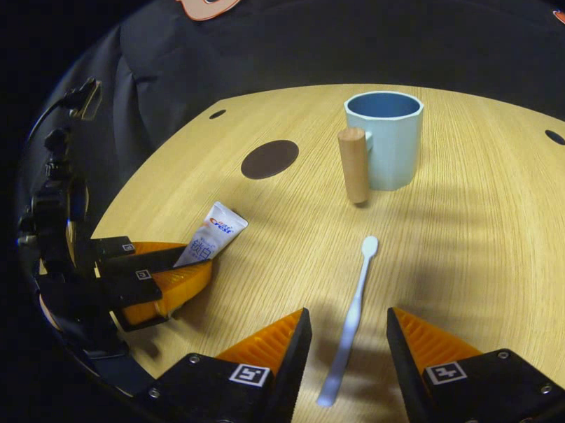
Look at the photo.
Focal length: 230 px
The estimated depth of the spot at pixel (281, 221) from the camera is 24.8 centimetres.
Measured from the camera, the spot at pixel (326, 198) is 24.8 centimetres away.
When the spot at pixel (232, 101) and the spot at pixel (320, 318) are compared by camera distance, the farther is the spot at pixel (232, 101).
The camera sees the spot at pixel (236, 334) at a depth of 18.2 centimetres.
